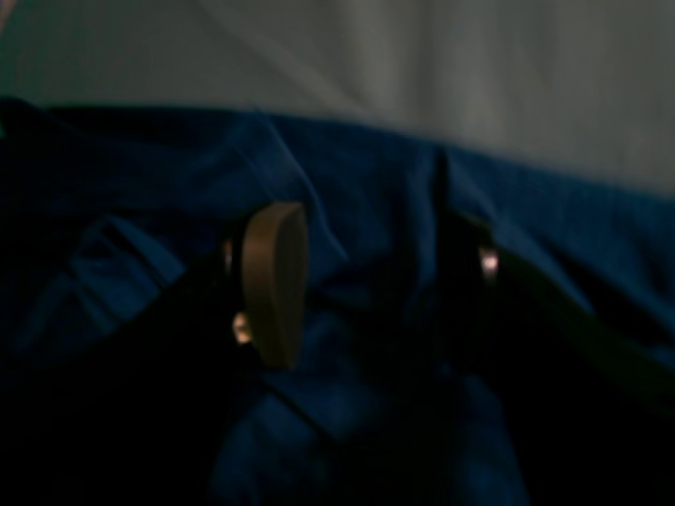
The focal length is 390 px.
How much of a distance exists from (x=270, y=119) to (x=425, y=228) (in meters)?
0.11

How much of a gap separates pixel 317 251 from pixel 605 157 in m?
0.12

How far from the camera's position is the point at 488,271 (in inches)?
3.29

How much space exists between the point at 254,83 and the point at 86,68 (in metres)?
0.18

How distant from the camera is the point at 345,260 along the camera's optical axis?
0.17m

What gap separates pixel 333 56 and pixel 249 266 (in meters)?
0.15

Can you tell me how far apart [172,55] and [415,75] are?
0.18m

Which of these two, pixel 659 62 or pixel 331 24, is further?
pixel 331 24

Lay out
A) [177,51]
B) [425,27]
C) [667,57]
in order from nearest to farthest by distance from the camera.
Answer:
[667,57] → [425,27] → [177,51]

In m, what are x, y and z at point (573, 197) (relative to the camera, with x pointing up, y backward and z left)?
(0.020, -0.134, -0.086)

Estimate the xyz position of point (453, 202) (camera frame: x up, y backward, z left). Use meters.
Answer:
(0.021, -0.153, -0.047)

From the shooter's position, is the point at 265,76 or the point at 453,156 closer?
the point at 453,156

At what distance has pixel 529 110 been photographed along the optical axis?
147mm

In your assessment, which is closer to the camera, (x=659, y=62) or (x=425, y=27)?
(x=659, y=62)

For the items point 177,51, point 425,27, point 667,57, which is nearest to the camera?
point 667,57

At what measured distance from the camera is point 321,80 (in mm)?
200

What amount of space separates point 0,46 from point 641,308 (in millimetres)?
558

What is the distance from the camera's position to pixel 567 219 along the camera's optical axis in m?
0.13

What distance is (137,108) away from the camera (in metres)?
0.27

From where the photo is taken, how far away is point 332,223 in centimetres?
17.9

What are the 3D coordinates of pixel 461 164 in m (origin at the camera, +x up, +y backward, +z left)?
(0.036, -0.154, -0.051)

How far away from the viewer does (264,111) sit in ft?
0.70

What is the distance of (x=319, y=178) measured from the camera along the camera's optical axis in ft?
0.62
